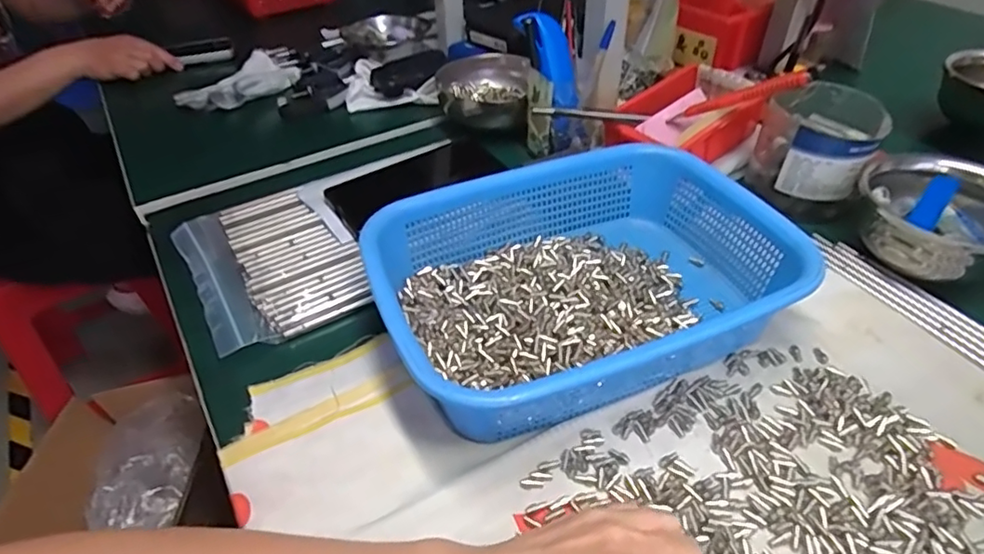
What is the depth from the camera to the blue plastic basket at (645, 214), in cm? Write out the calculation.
Edge pixels: (393, 345), (791, 222)
True size across the line of sight ≈ 31.1 cm
Size in the image = √((791 − 393)² + (345 − 222)²) = 417 px
Focal length ≈ 560 px
Distance = focal length × true size / size in the image = 560 × 31.1 / 417 = 41.8 cm
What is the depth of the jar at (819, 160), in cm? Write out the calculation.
Edge pixels: (849, 86), (779, 210)
True size across the line of sight ≈ 13.4 cm
Size in the image = √((849 − 779)² + (210 − 86)²) = 142 px
Distance = focal length × true size / size in the image = 560 × 13.4 / 142 = 52.8 cm
